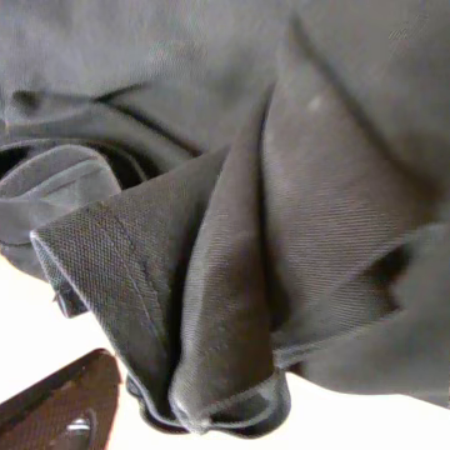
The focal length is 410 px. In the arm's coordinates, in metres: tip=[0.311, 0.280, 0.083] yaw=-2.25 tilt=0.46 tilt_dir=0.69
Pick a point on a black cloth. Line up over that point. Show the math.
Black cloth: pixel (443, 170)
Where the gripper would land: (328, 311)
Error right in the image ≈ 0.022 m
Error up in the image ≈ 0.035 m
Image right, in the arm's axes = (cos(yaw), sin(yaw)) = (cos(-2.25), sin(-2.25)) = (-0.628, -0.778)
Image up, in the arm's axes = (-sin(yaw), cos(yaw)) = (0.778, -0.628)
Move = error right * image right + error up * image up = 0.022 * (-0.628, -0.778) + 0.035 * (0.778, -0.628) = (0.013, -0.039) m
Target = tip + move = (0.311, 0.280) + (0.013, -0.039) = (0.324, 0.241) m
Distance to move = sqrt(0.013^2 + (-0.039)^2) = 0.041 m
Lined up before the move (within 0.02 m)? 0.041 >= 0.02, so no
